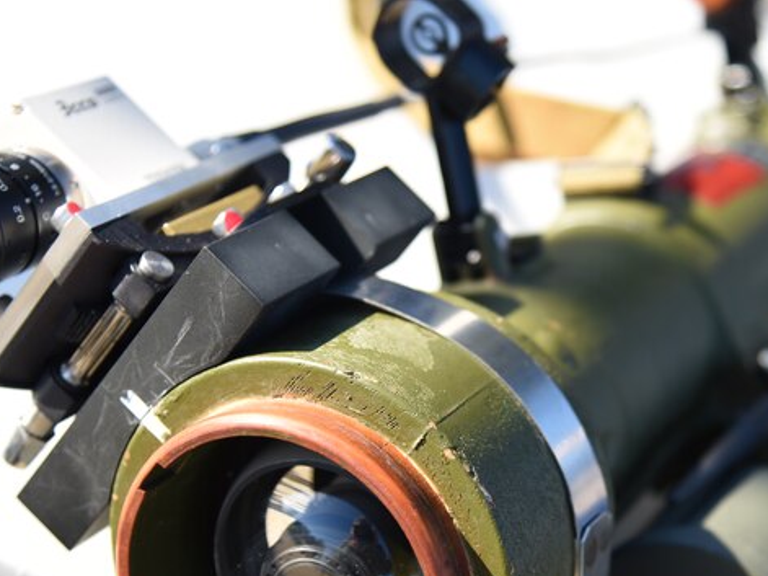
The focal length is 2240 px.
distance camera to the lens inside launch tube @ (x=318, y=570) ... 0.59 meters
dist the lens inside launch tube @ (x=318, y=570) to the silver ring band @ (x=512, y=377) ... 0.08 meters
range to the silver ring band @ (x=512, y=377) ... 0.62 meters
